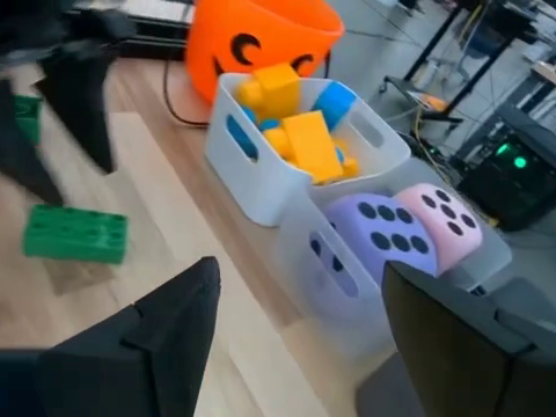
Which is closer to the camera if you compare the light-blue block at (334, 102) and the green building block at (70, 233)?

the green building block

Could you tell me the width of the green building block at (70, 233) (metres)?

about 0.034 m

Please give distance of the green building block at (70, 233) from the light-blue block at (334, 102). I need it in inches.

about 11.3 in

